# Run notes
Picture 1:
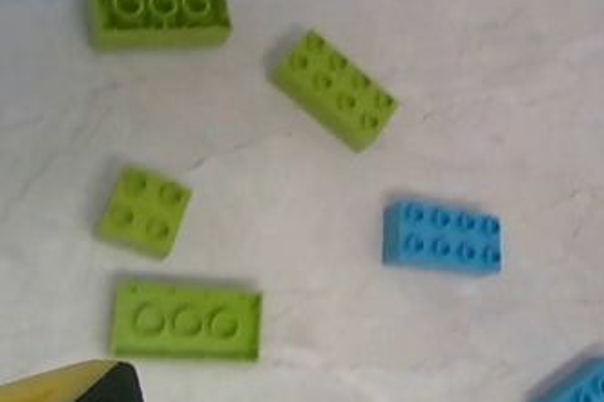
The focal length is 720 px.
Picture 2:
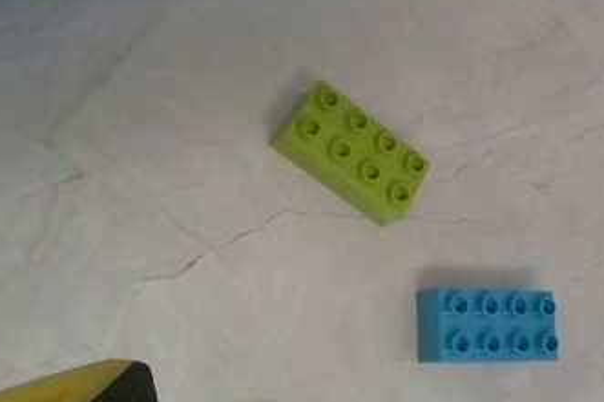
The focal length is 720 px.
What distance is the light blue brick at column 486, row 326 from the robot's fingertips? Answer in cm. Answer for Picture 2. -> 23.1
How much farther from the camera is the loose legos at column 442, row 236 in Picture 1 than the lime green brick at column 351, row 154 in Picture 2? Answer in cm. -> 7.6
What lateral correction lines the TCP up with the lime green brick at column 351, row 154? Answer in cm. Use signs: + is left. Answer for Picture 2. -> +2.0
